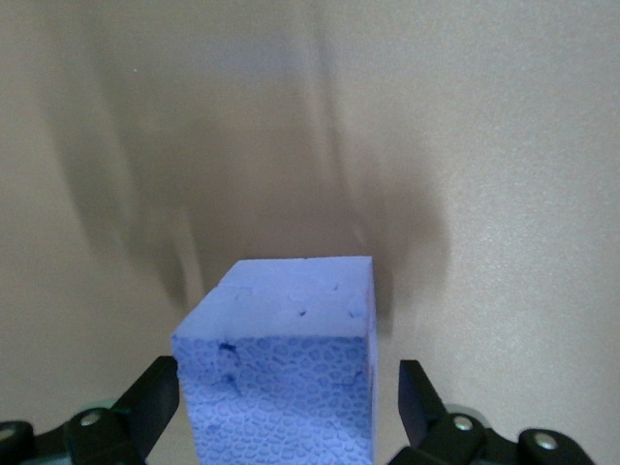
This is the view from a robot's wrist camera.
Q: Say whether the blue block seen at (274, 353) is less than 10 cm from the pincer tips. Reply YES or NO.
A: YES.
